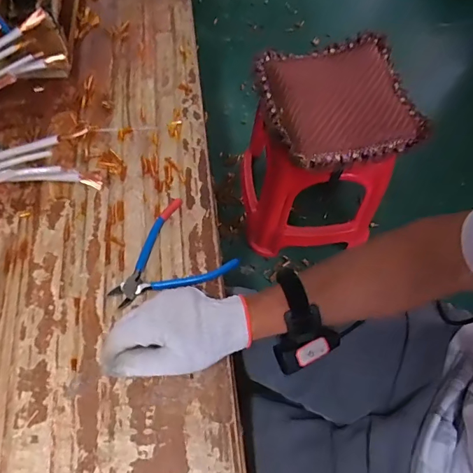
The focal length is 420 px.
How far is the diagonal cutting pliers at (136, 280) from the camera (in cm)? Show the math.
Edge pixels: (108, 296), (238, 261)
Real span across the line of sight ≈ 16.0 cm
Span in the image = √((238 − 108)² + (296 − 261)²) = 135 px
Depth = focal length × real span ÷ span in the image = 420 × 16.0 ÷ 135 = 49.8 cm
